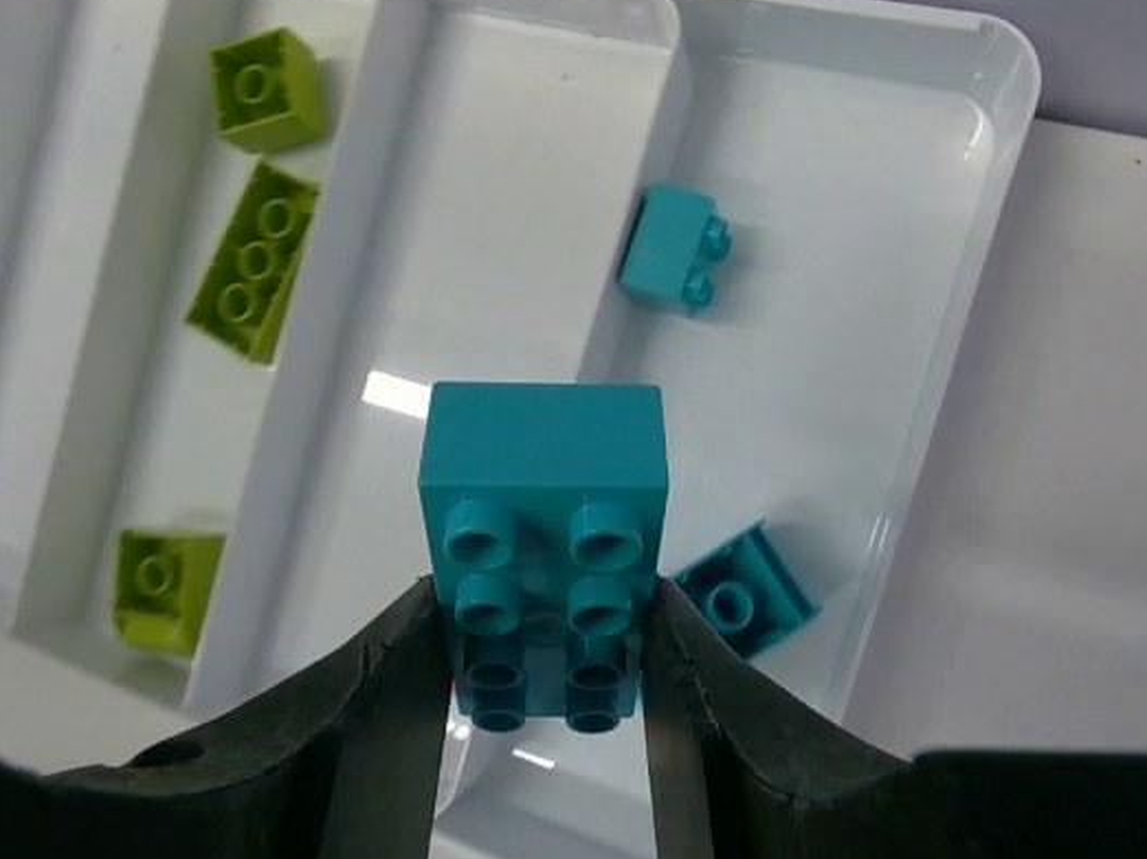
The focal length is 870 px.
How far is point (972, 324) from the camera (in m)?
0.26
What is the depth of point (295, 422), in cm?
30.8
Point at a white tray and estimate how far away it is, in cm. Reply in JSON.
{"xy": [519, 97], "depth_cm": 29.5}
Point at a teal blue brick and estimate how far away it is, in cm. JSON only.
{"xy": [543, 477], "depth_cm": 11.1}
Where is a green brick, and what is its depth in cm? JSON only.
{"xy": [264, 75], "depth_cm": 30.1}
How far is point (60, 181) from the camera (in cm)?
34.6
